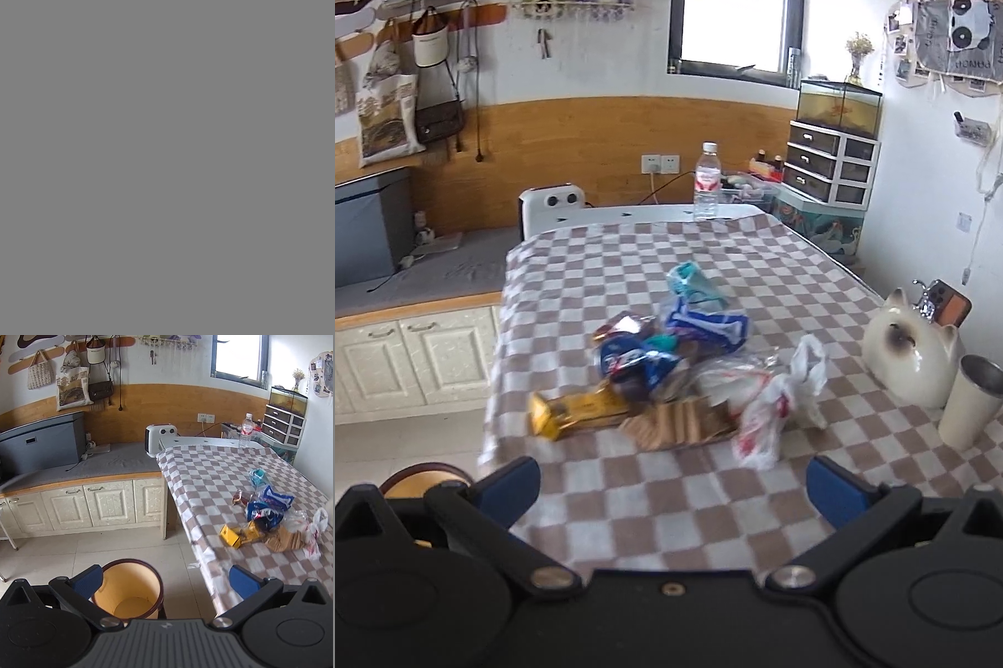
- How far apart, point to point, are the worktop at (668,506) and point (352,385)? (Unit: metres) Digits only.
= 1.49
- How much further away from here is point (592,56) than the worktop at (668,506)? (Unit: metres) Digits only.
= 1.02
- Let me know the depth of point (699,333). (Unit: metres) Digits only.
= 0.55
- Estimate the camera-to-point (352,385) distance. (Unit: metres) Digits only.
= 1.22
